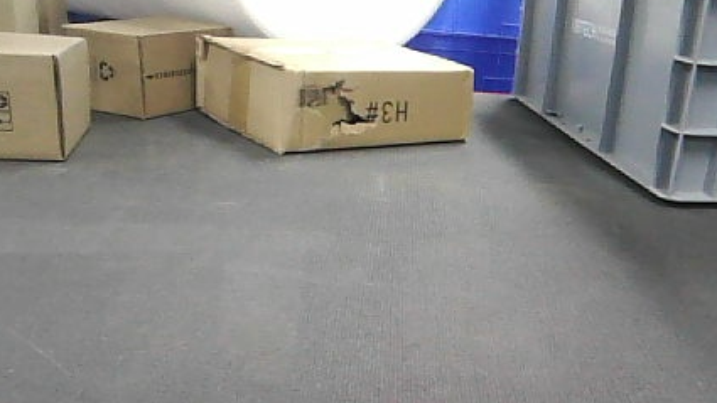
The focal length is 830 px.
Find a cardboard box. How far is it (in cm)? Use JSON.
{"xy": [291, 95], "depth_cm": 85.4}
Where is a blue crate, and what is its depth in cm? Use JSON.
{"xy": [490, 54], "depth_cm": 154.9}
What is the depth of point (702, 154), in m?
0.782
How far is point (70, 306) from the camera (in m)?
0.513
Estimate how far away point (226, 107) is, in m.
0.954
